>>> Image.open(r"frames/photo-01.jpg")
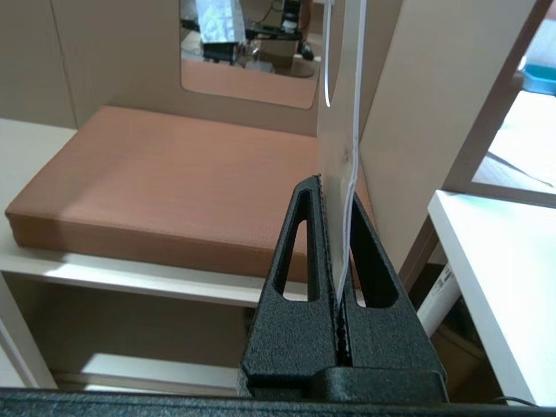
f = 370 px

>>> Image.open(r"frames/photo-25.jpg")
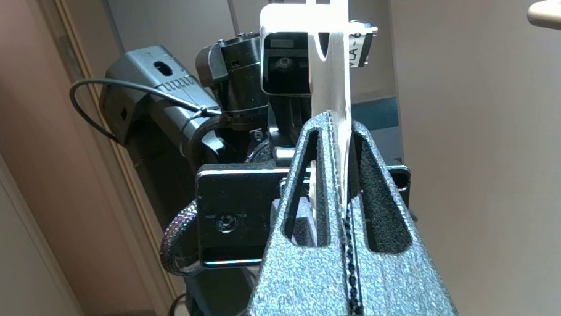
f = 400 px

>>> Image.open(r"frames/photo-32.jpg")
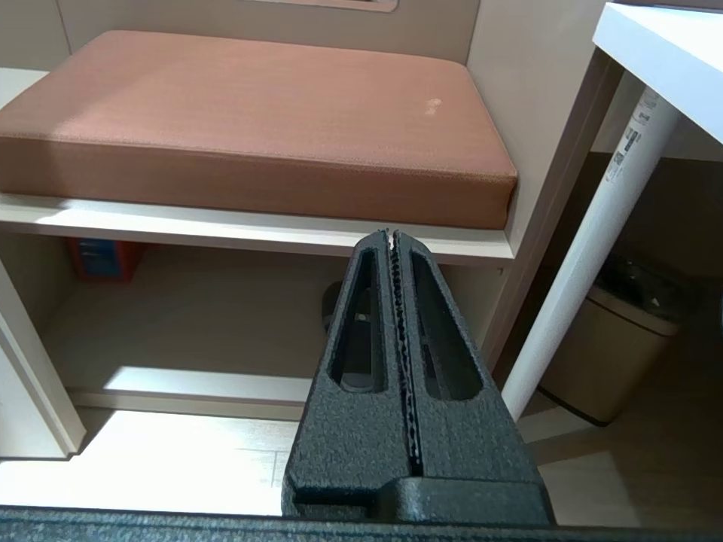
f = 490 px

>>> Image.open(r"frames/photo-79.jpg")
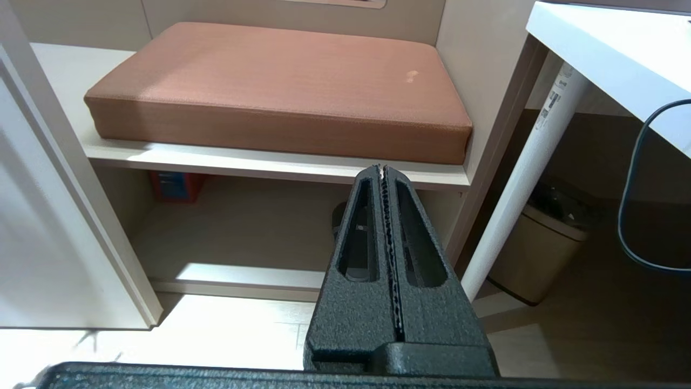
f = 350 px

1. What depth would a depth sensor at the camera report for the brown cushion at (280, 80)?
Roughly 66.8cm.
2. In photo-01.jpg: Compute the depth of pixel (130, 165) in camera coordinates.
Estimated at 78.4cm.
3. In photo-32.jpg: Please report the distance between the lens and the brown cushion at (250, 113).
I'd estimate 66.1cm.
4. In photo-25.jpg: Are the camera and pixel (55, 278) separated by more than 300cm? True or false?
False
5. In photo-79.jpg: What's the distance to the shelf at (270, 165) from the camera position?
Estimated at 61.8cm.
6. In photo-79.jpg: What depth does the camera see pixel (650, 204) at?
126.3cm or so.
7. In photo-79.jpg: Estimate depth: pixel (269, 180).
109.9cm, roughly.
